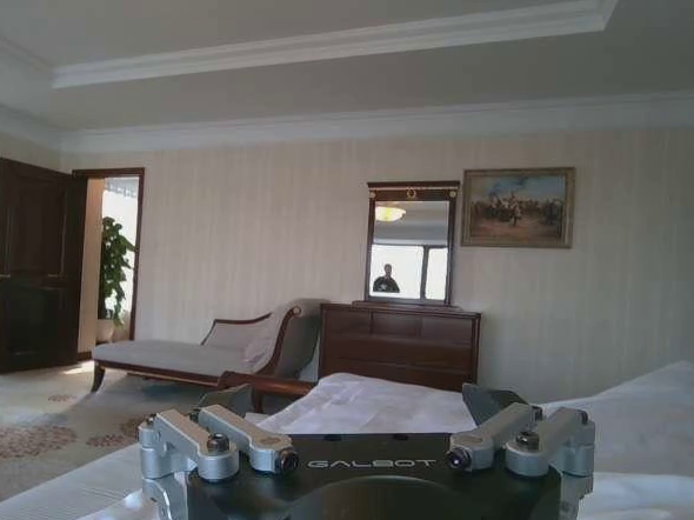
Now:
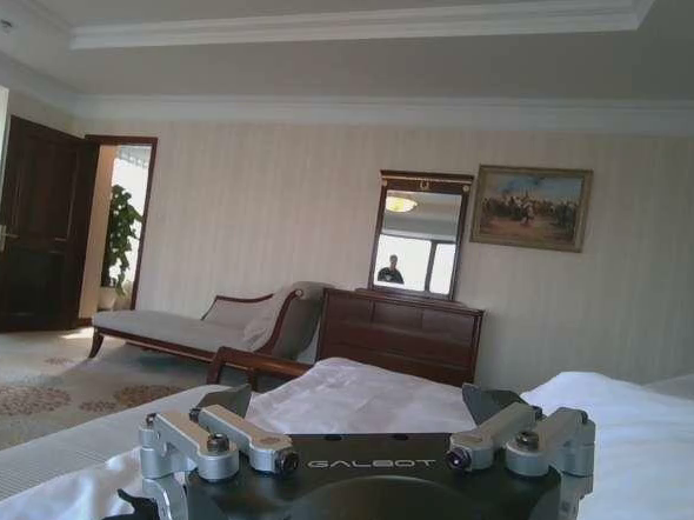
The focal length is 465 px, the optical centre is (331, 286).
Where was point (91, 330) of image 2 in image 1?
[91, 363]
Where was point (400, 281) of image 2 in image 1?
[396, 290]
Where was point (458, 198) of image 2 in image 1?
[445, 203]
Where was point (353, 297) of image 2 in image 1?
[350, 309]
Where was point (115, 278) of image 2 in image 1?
[112, 309]
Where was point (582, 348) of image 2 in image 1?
[581, 342]
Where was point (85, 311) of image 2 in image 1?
[84, 345]
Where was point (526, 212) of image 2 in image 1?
[513, 212]
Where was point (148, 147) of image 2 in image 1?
[136, 177]
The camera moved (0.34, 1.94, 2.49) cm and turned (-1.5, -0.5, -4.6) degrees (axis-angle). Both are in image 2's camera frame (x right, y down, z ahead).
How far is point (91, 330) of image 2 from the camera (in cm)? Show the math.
Same point in image 1: (91, 363)
Lens distortion: small
With the camera's turn undone = (91, 363) rotated by (1.5, 0.5, 4.6) degrees = (92, 331)
Parallax in x = 92 - 91 = 1 px, too small to triangulate
Depth: about 483.1 cm
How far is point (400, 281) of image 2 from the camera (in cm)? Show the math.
Same point in image 1: (396, 290)
Lens distortion: small
With the camera's turn undone = (396, 290) rotated by (1.5, 0.5, 4.6) degrees = (400, 283)
Parallax in y = 283 - 281 = 2 px, too small to triangulate
Depth: about 373.2 cm
